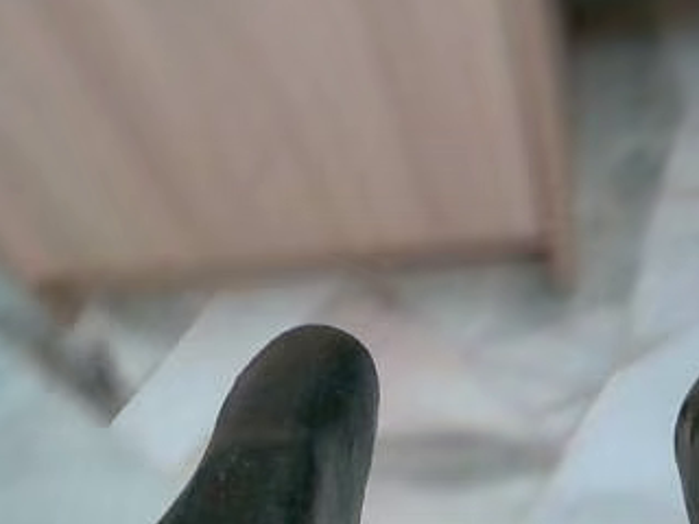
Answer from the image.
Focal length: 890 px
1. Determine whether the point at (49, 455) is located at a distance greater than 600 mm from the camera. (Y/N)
Y
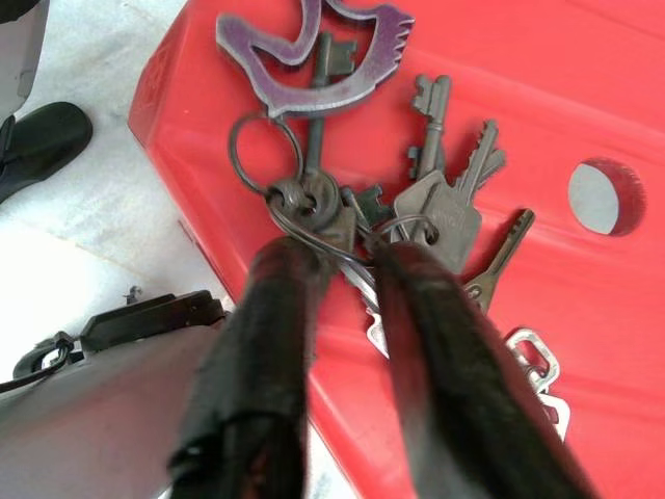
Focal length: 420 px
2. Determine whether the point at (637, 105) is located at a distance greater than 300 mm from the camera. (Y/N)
N
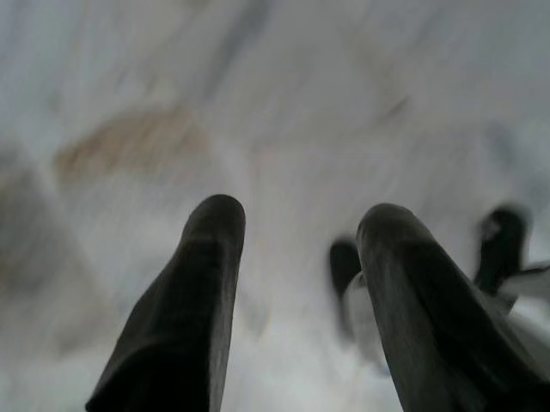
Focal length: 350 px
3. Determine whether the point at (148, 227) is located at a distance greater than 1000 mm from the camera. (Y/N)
N
